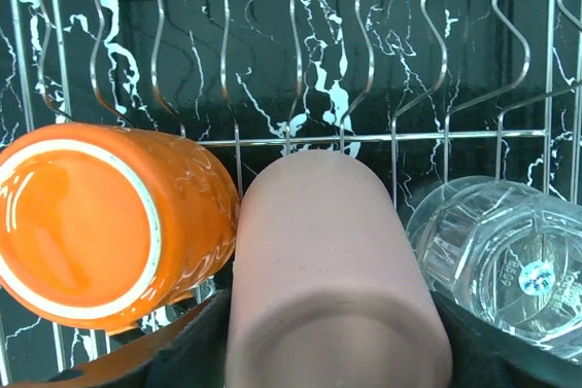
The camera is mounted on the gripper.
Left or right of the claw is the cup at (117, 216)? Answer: left
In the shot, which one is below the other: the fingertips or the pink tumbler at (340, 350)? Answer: the pink tumbler at (340, 350)
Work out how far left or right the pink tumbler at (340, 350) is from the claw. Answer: right: 0.3 cm
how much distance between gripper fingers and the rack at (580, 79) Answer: 22.1 cm
